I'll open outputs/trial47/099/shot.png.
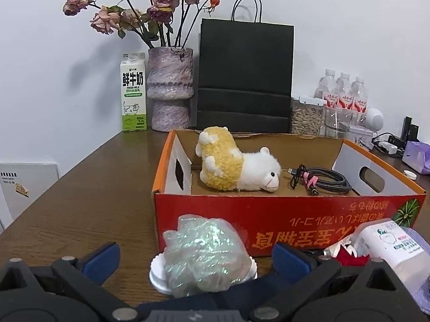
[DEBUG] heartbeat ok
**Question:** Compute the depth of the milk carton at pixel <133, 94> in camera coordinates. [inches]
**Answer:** 25.4 inches

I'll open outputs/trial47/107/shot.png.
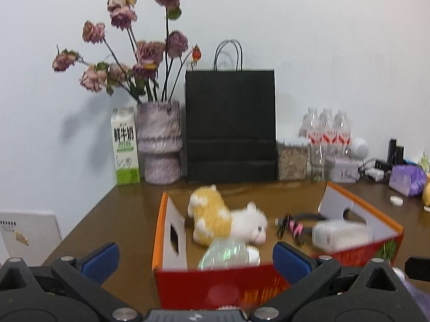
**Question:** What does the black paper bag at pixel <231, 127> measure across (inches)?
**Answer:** 10.0 inches

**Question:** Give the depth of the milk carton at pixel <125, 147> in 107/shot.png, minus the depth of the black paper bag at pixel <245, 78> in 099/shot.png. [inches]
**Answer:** 4.2 inches

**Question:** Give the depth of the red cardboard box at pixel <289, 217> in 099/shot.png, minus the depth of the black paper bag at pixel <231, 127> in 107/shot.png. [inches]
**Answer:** -18.0 inches

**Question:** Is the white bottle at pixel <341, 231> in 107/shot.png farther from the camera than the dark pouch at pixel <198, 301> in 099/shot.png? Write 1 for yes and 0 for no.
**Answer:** 1

